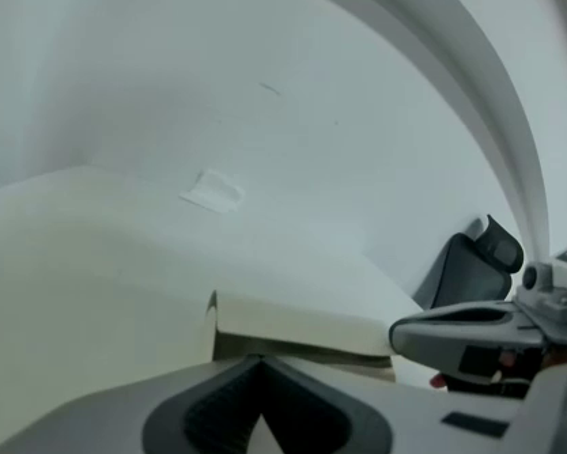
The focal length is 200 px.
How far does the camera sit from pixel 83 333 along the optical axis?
0.083 meters

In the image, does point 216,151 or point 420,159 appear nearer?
point 216,151

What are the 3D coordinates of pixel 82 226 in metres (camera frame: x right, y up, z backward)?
(-0.223, 0.008, -0.169)

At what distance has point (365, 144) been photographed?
50.4 centimetres

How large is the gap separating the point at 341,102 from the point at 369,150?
138mm

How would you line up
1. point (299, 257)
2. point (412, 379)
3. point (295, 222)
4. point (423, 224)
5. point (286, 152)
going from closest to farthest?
point (412, 379) < point (299, 257) < point (286, 152) < point (295, 222) < point (423, 224)

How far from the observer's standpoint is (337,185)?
1.731ft

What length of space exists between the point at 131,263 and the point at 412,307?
19.72 inches

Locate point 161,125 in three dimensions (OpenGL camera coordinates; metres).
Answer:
(-0.253, 0.224, -0.377)

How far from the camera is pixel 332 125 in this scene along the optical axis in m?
0.469

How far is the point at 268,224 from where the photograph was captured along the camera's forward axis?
46.2 centimetres

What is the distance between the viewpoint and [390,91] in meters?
0.467

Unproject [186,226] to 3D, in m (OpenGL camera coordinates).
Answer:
(-0.144, 0.003, -0.288)

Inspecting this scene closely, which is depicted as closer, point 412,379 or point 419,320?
point 419,320

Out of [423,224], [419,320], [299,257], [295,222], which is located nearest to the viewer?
[419,320]

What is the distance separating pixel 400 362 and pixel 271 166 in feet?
1.437

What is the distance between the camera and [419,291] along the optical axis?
2.609 ft

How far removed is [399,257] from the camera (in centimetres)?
67.9

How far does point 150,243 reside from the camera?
0.674 feet

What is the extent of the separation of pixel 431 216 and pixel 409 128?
0.318 metres

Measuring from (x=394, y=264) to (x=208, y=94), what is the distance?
751 mm

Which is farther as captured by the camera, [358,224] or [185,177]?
[358,224]

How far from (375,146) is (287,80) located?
10.70 inches
